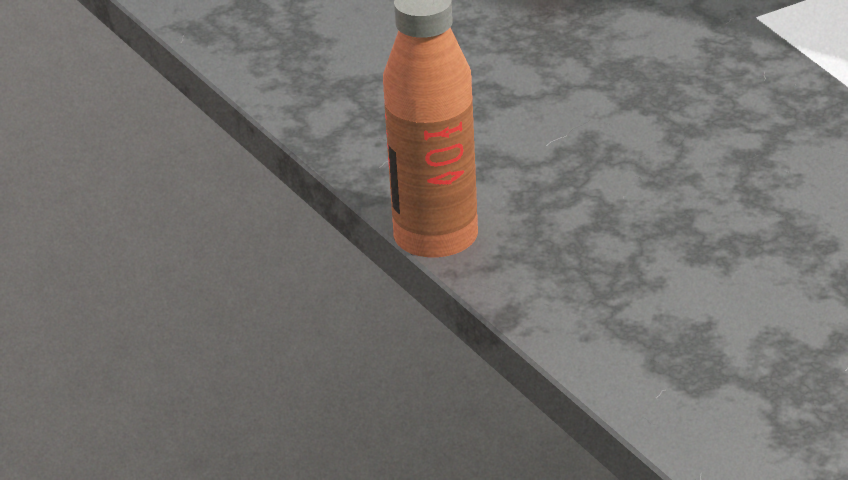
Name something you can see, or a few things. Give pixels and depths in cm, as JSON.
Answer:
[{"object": "bottle", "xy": [430, 133], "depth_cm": 127.3}]

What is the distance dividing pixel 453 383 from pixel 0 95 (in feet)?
2.462

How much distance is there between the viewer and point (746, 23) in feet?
4.933

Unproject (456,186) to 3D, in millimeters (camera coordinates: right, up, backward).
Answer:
(18, 29, -1298)

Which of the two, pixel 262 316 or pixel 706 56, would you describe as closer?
pixel 706 56

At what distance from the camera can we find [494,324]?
4.171ft

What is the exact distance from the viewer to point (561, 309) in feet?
4.196

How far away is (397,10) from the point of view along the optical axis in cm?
124.7

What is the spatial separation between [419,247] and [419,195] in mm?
35

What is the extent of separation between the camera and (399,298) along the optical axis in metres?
2.411

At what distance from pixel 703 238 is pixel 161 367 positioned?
43.43 inches

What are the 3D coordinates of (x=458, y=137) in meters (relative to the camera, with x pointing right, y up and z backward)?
(0.018, 0.055, -1.281)

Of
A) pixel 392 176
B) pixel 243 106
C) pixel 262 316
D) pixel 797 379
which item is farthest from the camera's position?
pixel 262 316

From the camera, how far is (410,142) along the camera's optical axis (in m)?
1.279

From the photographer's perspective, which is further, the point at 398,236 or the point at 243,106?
the point at 243,106

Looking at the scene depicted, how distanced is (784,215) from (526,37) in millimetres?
242

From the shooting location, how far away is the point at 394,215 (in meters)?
1.323

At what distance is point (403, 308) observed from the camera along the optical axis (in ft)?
7.865
